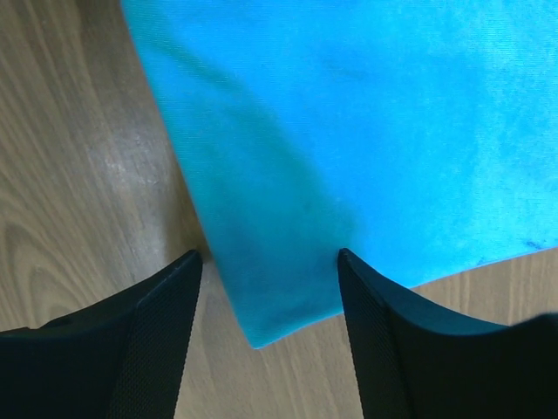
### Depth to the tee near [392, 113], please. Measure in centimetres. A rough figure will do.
It's about 14 centimetres away.

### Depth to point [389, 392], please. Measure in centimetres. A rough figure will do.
It's about 8 centimetres away.

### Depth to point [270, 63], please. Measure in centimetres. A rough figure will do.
It's about 12 centimetres away.

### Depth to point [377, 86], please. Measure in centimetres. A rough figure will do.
It's about 13 centimetres away.

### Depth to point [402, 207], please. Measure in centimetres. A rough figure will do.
It's about 15 centimetres away.

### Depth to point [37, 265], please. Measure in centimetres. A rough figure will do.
It's about 15 centimetres away.

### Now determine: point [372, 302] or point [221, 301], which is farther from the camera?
Point [221, 301], by depth.

